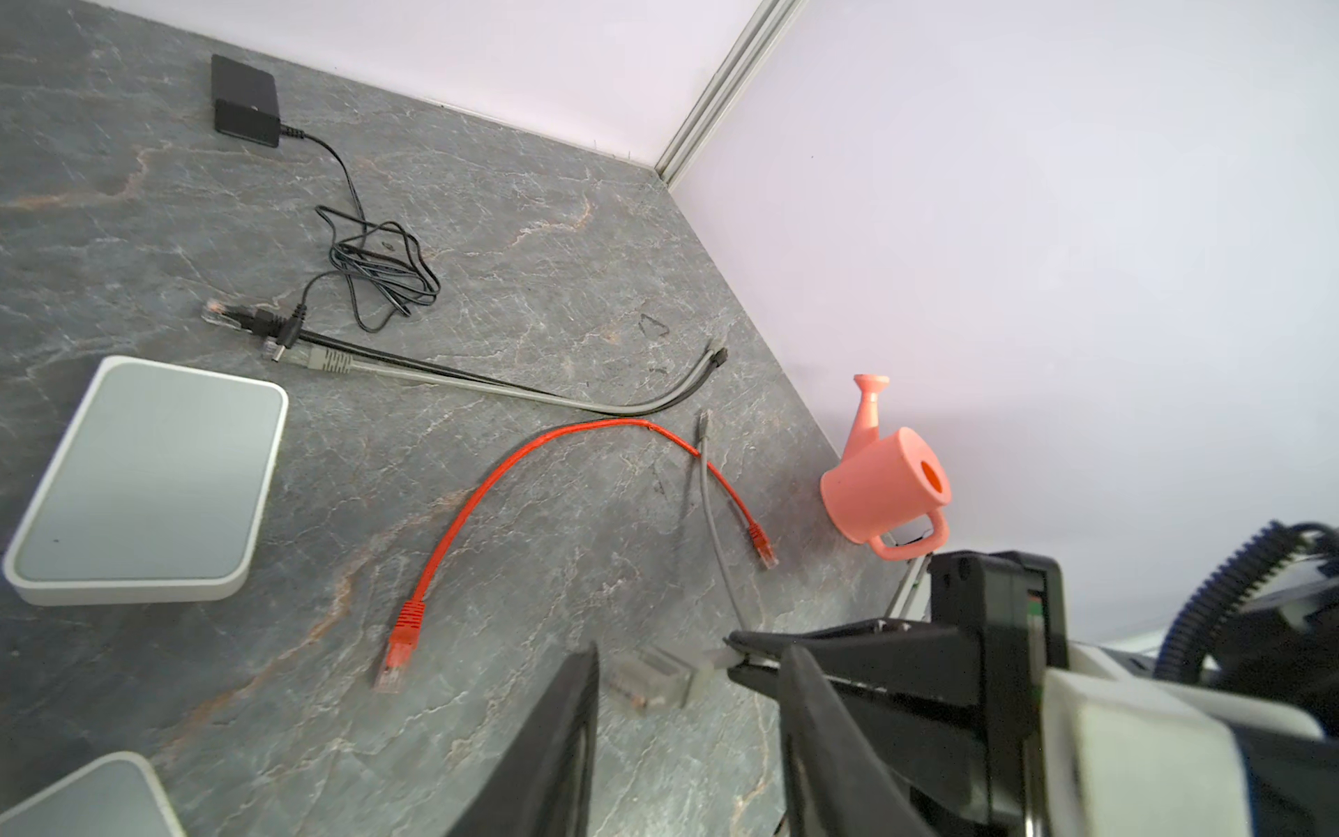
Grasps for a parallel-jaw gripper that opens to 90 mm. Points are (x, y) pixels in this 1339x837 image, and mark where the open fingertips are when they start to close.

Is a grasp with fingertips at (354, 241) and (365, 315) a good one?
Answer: Yes

